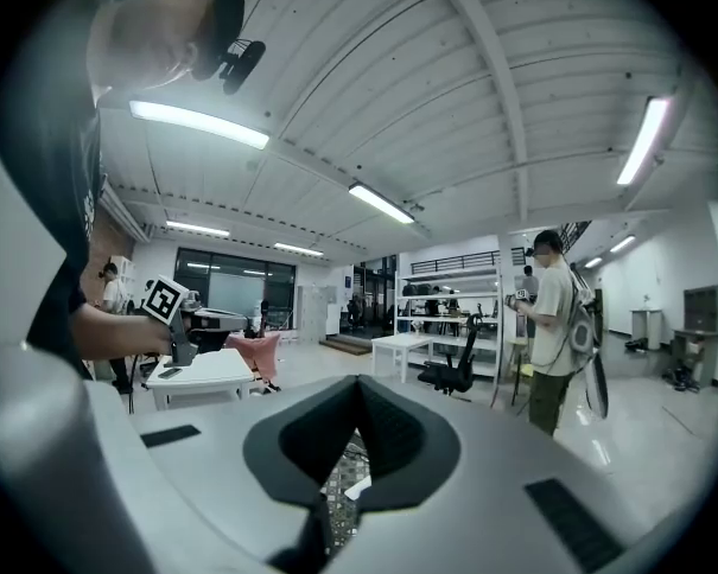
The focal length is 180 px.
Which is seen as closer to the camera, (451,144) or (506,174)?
(451,144)

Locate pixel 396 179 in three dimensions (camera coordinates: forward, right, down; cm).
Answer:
(216.6, 50.6, -143.2)

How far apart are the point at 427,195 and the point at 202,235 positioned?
202.49 inches

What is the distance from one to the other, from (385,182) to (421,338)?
2322 millimetres

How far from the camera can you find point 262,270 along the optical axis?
16.679ft

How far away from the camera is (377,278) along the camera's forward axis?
18.560 ft

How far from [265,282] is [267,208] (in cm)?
288.1

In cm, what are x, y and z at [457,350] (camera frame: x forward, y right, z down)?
(341.6, 209.1, 134.2)

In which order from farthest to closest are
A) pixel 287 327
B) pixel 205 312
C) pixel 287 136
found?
1. pixel 287 327
2. pixel 287 136
3. pixel 205 312

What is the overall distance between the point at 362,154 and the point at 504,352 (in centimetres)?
342.8

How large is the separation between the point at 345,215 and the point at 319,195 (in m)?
0.746

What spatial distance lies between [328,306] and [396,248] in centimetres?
284.8

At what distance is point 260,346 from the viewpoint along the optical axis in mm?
1827

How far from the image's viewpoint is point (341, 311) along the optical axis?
5.732 meters

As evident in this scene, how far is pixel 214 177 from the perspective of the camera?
1.843 m

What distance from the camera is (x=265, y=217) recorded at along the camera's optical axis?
314.0cm

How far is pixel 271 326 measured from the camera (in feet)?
16.707

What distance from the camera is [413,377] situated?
281.5cm

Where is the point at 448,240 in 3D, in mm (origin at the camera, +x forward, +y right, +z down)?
(3606, 1927, -1021)

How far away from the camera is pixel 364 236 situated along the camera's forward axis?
4212 millimetres

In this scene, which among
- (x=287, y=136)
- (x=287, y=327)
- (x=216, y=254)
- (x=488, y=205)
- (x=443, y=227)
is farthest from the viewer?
(x=287, y=327)

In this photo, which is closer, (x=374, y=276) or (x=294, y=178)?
(x=294, y=178)
